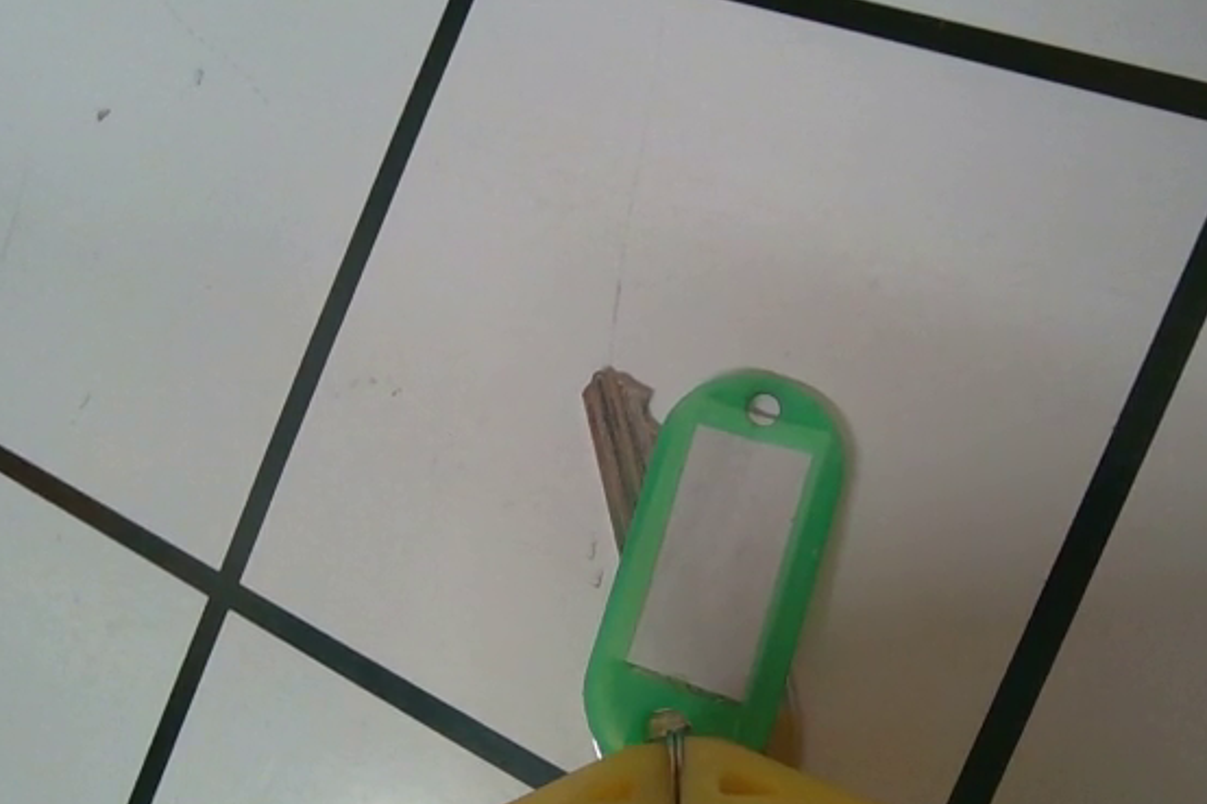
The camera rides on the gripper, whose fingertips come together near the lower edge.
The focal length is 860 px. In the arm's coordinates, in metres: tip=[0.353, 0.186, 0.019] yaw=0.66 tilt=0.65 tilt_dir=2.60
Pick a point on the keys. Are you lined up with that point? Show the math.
Keys: at (722, 561)
Going straight down, the gripper lands at: (695, 777)
Offset right in the image ≈ 0.004 m
Offset up in the image ≈ 0.025 m
Image right, in the arm's axes = (cos(yaw), sin(yaw)) = (cos(0.66), sin(0.66)) = (0.790, 0.613)
Image up, in the arm's axes = (-sin(yaw), cos(yaw)) = (-0.613, 0.790)
Move = offset right × image right + offset up × image up = 0.004 × (0.790, 0.613) + 0.025 × (-0.613, 0.790) = (-0.012, 0.022) m
Target = tip + move = (0.353, 0.186) + (-0.012, 0.022) = (0.341, 0.208) m
Length of the move = √((-0.012)² + 0.022²) = 0.025 m
Lined up (within 0.02 m)? 0.025 ≥ 0.02, so no
